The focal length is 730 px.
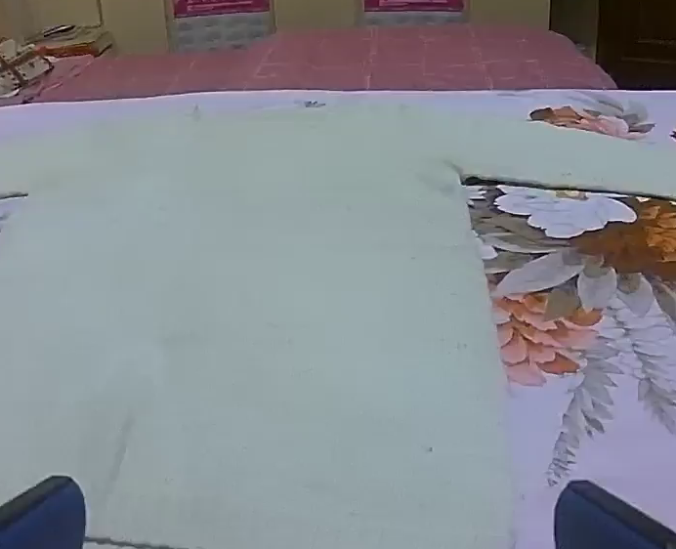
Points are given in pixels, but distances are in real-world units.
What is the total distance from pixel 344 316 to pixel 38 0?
2823mm

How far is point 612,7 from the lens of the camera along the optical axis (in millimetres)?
3091

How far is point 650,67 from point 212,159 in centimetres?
319.7

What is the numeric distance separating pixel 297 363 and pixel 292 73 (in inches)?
59.39

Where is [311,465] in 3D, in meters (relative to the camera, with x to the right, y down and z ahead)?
(-0.012, 0.088, 0.327)

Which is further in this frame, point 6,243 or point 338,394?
point 6,243

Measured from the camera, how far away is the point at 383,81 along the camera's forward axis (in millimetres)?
1700

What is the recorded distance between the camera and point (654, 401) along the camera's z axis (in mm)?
355

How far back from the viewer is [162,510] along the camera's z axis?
304 mm

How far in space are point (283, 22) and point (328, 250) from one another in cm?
247.3

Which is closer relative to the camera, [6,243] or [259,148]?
[6,243]

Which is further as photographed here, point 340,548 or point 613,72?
point 613,72

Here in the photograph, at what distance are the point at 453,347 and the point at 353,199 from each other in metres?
0.200

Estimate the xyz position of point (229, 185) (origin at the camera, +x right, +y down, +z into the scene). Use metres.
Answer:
(-0.091, -0.075, 0.600)

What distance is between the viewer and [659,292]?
43.8 cm

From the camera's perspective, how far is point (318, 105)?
0.755 meters

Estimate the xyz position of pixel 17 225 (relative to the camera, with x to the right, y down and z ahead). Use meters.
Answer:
(-0.264, -0.043, 0.558)

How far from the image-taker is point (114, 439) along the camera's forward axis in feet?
1.137

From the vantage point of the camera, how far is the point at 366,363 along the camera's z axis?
390 mm

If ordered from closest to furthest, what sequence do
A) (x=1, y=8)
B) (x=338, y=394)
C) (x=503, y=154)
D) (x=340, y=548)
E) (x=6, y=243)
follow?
1. (x=340, y=548)
2. (x=338, y=394)
3. (x=6, y=243)
4. (x=503, y=154)
5. (x=1, y=8)

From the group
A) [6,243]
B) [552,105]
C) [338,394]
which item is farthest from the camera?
[552,105]

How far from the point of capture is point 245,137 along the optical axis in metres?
0.689

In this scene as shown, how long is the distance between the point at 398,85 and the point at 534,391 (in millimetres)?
1396
